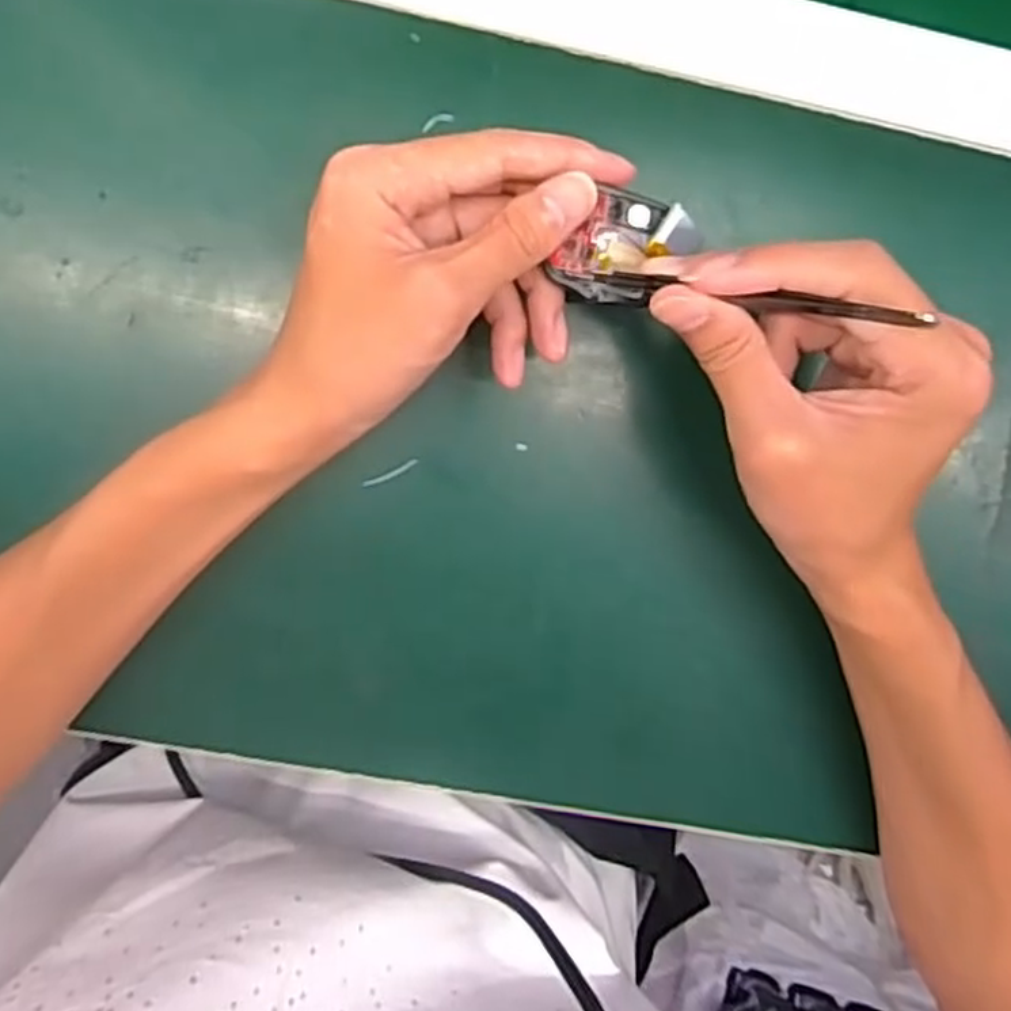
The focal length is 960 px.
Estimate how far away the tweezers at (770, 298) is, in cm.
29.8
